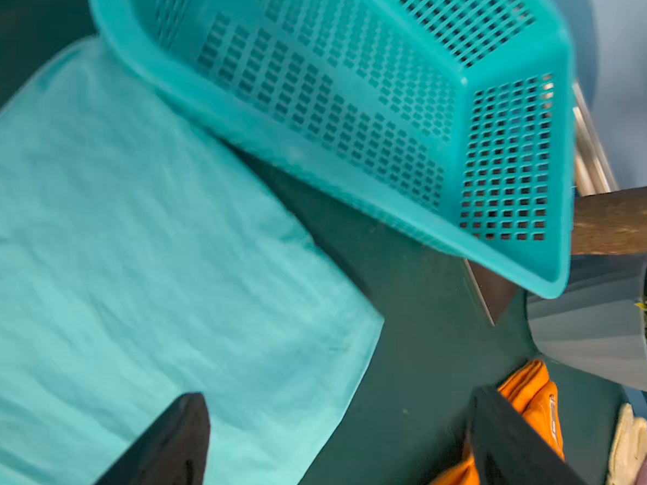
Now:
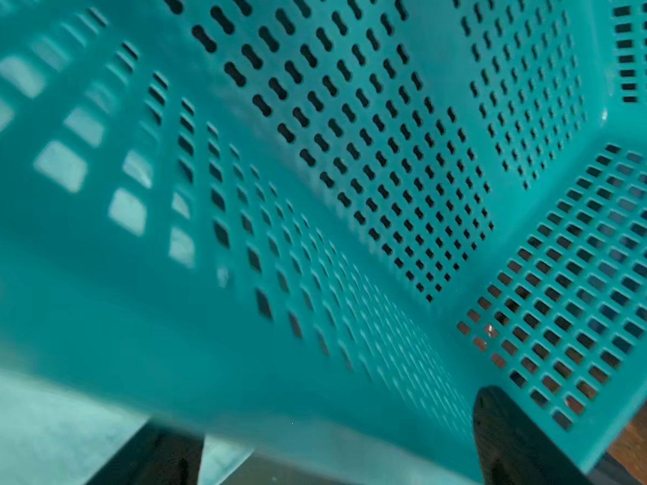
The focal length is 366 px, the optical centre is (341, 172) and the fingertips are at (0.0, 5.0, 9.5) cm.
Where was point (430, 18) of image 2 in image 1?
[341, 77]
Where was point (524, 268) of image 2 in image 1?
[473, 181]
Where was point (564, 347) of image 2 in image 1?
[517, 202]
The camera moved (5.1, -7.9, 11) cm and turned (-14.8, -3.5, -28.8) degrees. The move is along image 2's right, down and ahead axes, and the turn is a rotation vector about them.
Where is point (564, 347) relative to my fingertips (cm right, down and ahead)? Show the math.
In image 1: (517, 202)
Lens distortion: small
Corrected for the turn = (517, 202) rotated by (14.8, 3.5, 28.8) degrees = (527, 199)
Parallax in y = 199 - 347 = -148 px
Pixels from centre = 199 - 172 = 27 px
Depth = (focal length * move down - pixels from centre * move ahead) / parallax = (366 * (-7.9) - 27 * 11) / (-148) = (-2891.4 - 297) / (-148) = -3188.4 / (-148) = 21.5 cm
Right of the camera ~ 13.1 cm
Down from the camera ~ 9.6 cm
Offset = (right, down, depth) - fingertips = (13.1, 9.6, 21.5) - (0.0, 5.0, 9.5) = (13.1, 4.6, 12.0) cm
Between the fingers? no
